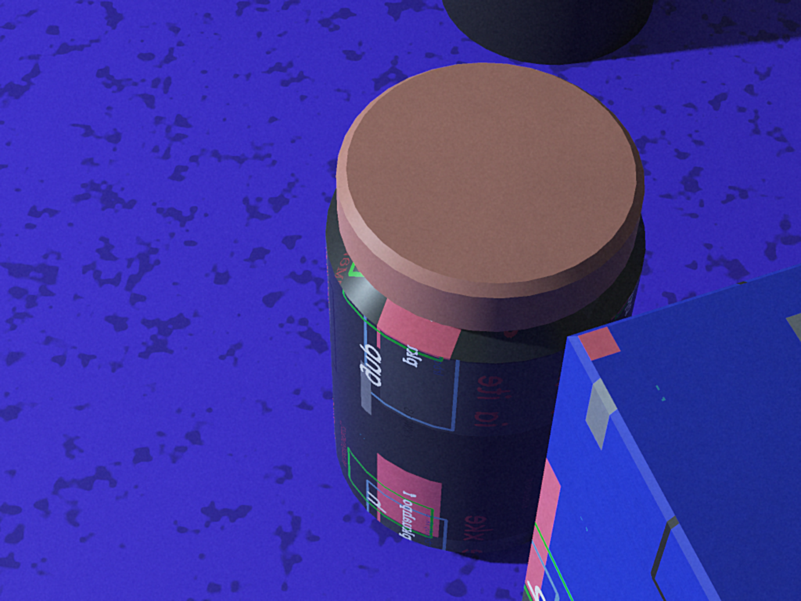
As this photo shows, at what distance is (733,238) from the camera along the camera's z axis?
17.09 inches

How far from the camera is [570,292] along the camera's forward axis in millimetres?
295

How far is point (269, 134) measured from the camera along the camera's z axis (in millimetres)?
455

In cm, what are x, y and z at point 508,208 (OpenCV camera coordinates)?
(2.1, -1.8, 30.0)

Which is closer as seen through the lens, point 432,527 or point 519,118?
point 519,118

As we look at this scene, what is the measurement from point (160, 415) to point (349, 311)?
0.331 ft

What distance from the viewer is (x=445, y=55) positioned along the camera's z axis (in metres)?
0.47

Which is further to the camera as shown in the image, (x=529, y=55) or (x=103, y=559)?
(x=529, y=55)

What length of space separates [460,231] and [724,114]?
0.625 feet

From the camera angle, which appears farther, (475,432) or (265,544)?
(265,544)

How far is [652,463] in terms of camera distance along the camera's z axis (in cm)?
16.0

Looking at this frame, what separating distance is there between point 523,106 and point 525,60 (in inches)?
6.34

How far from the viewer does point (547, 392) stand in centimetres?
31.6

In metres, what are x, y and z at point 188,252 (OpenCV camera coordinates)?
(-0.059, -0.013, 0.429)

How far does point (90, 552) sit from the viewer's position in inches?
14.75

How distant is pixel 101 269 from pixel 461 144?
15.1 centimetres

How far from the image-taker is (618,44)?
1.559 ft
